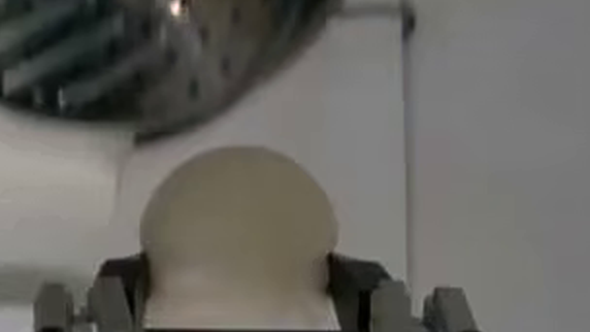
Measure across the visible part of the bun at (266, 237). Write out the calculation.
Actual span ~ 7.1 cm
Opposite edges: (140, 237), (336, 237)
Span in pixels = 336 - 140 = 196 px
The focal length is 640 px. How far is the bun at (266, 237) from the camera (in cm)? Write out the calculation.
Depth = focal length * actual span / span in pixels = 640 * 7.1 / 196 = 23.2 cm
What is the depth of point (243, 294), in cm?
21.7
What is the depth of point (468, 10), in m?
0.619
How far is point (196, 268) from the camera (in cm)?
22.0
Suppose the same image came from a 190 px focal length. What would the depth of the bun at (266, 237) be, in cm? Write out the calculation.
Depth = focal length * actual span / span in pixels = 190 * 7.1 / 196 = 6.9 cm
